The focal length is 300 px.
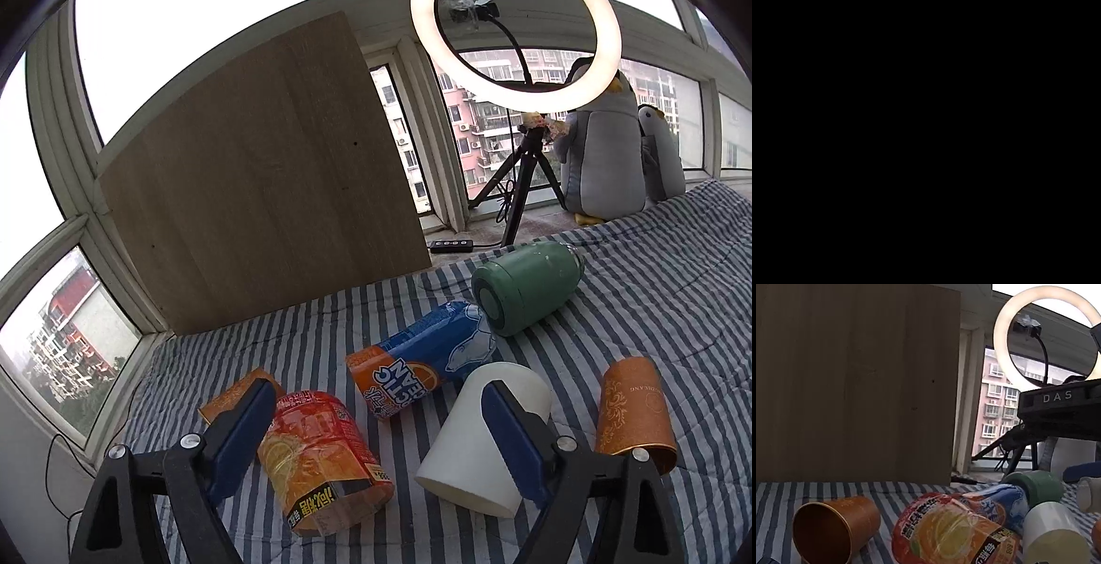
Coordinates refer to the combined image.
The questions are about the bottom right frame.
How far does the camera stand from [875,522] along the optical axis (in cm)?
30.3

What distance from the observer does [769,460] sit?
1.508 feet

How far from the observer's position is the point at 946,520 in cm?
24.3

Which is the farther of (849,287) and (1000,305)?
(1000,305)

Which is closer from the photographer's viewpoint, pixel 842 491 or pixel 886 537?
pixel 886 537

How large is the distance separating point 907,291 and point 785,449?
0.37 metres

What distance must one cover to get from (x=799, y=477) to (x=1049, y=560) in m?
0.42

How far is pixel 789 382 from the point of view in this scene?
0.47 meters

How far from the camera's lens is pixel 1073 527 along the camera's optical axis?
0.26m

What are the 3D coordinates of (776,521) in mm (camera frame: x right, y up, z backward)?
(-192, -118, -323)

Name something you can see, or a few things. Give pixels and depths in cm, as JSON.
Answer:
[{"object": "orange-print cup", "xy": [953, 547], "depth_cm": 22.2}, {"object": "orange-gold cup", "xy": [834, 533], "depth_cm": 29.3}]

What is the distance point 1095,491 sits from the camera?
0.583 feet

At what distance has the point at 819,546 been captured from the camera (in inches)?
10.81

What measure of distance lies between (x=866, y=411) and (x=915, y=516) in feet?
0.99

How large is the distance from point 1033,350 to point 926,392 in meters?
0.28

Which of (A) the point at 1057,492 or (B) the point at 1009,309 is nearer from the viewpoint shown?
(A) the point at 1057,492

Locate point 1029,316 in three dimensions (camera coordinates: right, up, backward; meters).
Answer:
(0.239, 0.262, -0.642)

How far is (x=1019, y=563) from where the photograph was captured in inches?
11.92
